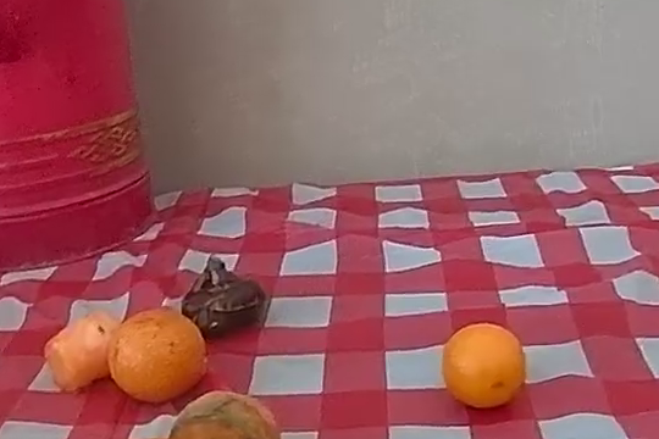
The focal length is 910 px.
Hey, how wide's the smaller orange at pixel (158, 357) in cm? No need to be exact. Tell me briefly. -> 4 cm or so.
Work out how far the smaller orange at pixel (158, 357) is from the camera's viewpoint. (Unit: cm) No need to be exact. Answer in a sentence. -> It's 35 cm away.
